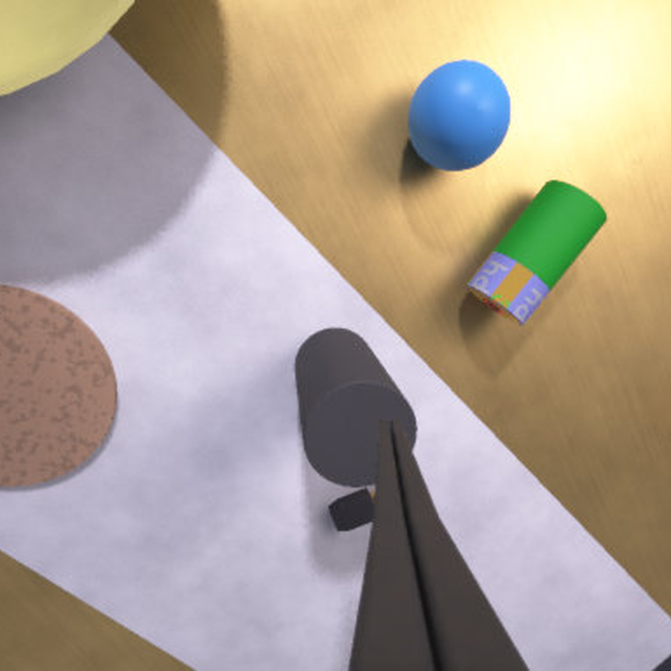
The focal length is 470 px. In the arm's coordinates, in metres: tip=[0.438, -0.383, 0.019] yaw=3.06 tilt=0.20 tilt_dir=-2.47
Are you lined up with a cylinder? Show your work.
Cylinder: at (346, 406)
Going straight down, the gripper lands at: (363, 383)
Gap right in the picture ≈ -0.005 m
Gap up in the picture ≈ -0.007 m
Picture right, in the arm's axes = (cos(yaw), sin(yaw)) = (cos(3.06), sin(3.06)) = (-0.997, 0.082)
Picture up, in the arm's axes = (-sin(yaw), cos(yaw)) = (-0.082, -0.997)
Move = gap right * picture right + gap up * picture up = -0.005 * (-0.997, 0.082) + (-0.007) * (-0.082, -0.997) = (0.006, 0.007) m
Target = tip + move = (0.438, -0.383) + (0.006, 0.007) = (0.444, -0.376) m
Distance to move = sqrt(0.006^2 + 0.007^2) = 0.009 m
Lined up (within 0.02 m)? 0.009 < 0.02, so yes
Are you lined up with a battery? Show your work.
Battery: at (537, 250)
Going straight down, the gripper lands at: (363, 383)
Gap right in the picture ≈ 0.088 m
Gap up in the picture ≈ 0.039 m
Picture right, in the arm's axes = (cos(yaw), sin(yaw)) = (cos(3.06), sin(3.06)) = (-0.997, 0.082)
Picture up, in the arm's axes = (-sin(yaw), cos(yaw)) = (-0.082, -0.997)
Move = gap right * picture right + gap up * picture up = 0.088 * (-0.997, 0.082) + 0.039 * (-0.082, -0.997) = (-0.091, -0.032) m
Target = tip + move = (0.438, -0.383) + (-0.091, -0.032) = (0.347, -0.415) m
Distance to move = sqrt((-0.091)^2 + (-0.032)^2) = 0.096 m
Lined up (within 0.02 m)? 0.096 >= 0.02, so no
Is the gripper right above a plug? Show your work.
Plug: at (352, 511)
Going straight down, the gripper lands at: (363, 383)
Gap right in the picture ≈ 0.007 m (as if seen from straight overhead; perspective puts the point's pixel left of the landing spot)
Gap up in the picture ≈ -0.100 m
Picture right, in the arm's axes = (cos(yaw), sin(yaw)) = (cos(3.06), sin(3.06)) = (-0.997, 0.082)
Picture up, in the arm's axes = (-sin(yaw), cos(yaw)) = (-0.082, -0.997)
Move = gap right * picture right + gap up * picture up = 0.007 * (-0.997, 0.082) + (-0.100) * (-0.082, -0.997) = (0.001, 0.100) m
Target = tip + move = (0.438, -0.383) + (0.001, 0.100) = (0.439, -0.283) m
Distance to move = sqrt(0.001^2 + 0.100^2) = 0.100 m
Lined up (within 0.02 m)? 0.100 >= 0.02, so no
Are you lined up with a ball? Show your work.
Ball: at (458, 116)
Going straight down, the gripper lands at: (363, 383)
Gap right in the picture ≈ 0.045 m
Gap up in the picture ≈ 0.091 m
Picture right, in the arm's axes = (cos(yaw), sin(yaw)) = (cos(3.06), sin(3.06)) = (-0.997, 0.082)
Picture up, in the arm's axes = (-sin(yaw), cos(yaw)) = (-0.082, -0.997)
Move = gap right * picture right + gap up * picture up = 0.045 * (-0.997, 0.082) + 0.091 * (-0.082, -0.997) = (-0.052, -0.087) m
Target = tip + move = (0.438, -0.383) + (-0.052, -0.087) = (0.386, -0.470) m
Distance to move = sqrt((-0.052)^2 + (-0.087)^2) = 0.101 m
Lined up (within 0.02 m)? 0.101 >= 0.02, so no
